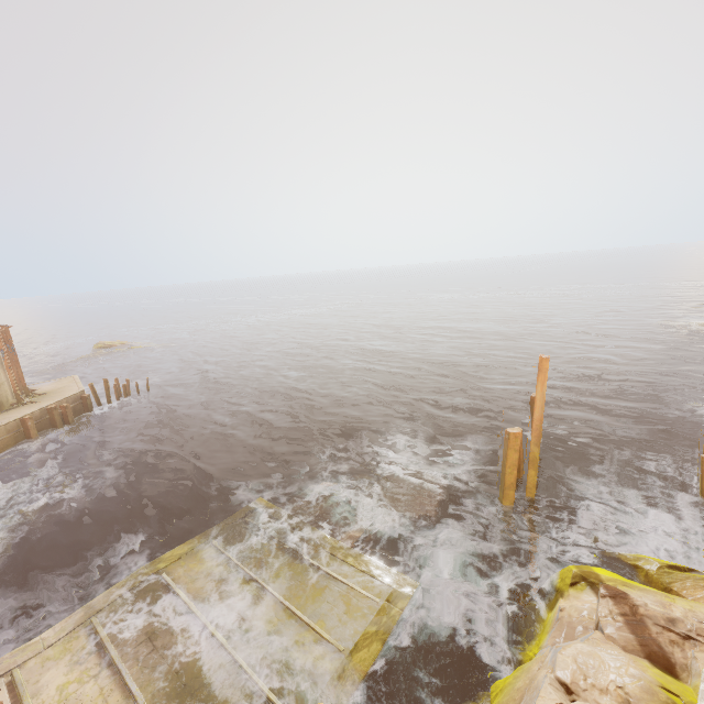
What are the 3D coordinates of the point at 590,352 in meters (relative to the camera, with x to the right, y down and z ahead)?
(21.80, 0.05, 32.22)

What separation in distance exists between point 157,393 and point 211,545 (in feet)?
75.8

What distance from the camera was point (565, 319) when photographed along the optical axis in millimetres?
48250

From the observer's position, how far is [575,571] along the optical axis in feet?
28.9

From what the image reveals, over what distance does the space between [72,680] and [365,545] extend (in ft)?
25.0

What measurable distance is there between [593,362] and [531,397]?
60.9 ft

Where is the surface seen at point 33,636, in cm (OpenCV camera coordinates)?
(-878, 784, 970)

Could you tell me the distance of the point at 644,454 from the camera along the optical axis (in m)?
16.0

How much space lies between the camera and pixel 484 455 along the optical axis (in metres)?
17.0

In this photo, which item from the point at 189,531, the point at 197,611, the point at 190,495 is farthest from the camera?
the point at 190,495

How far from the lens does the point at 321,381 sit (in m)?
30.4

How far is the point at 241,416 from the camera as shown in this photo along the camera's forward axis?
79.5 feet

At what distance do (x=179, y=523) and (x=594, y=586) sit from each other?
13.9 meters

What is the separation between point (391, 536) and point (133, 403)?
25.7m

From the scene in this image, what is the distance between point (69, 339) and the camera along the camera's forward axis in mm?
69438

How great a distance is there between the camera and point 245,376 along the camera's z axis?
1325 inches

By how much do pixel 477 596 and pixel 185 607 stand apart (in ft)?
26.3

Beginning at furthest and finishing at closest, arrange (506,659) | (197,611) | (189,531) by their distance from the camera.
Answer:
(189,531), (197,611), (506,659)

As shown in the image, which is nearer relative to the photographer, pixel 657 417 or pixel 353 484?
pixel 353 484

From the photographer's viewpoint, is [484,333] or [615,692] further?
[484,333]

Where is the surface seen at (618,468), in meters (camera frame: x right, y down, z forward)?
(11.53, 5.02, 15.22)

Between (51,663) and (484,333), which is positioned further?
(484,333)

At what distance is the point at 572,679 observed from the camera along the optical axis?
6.12m
